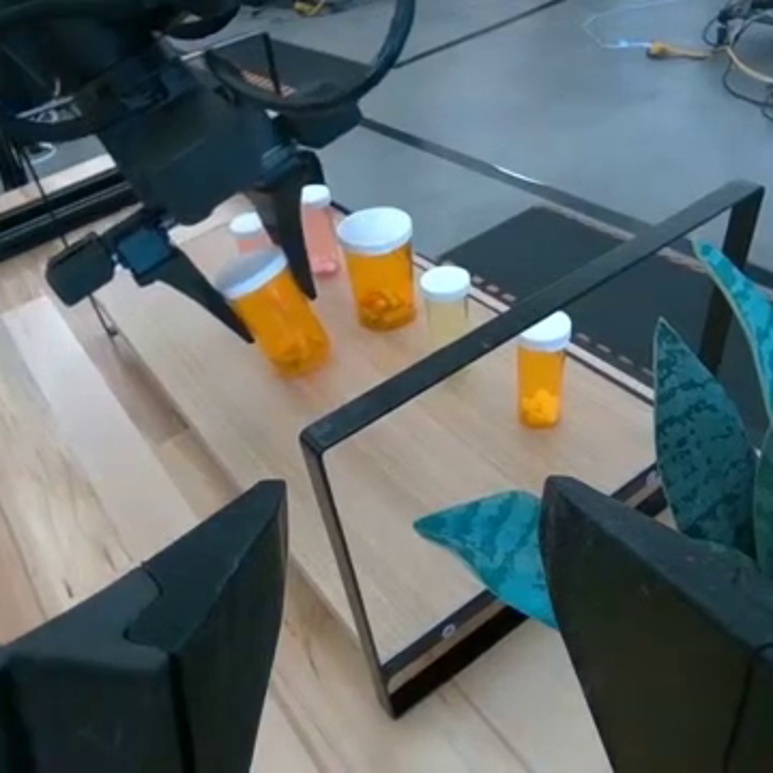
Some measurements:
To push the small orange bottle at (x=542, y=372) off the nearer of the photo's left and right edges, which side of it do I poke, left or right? left
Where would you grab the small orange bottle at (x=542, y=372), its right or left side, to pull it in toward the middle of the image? left
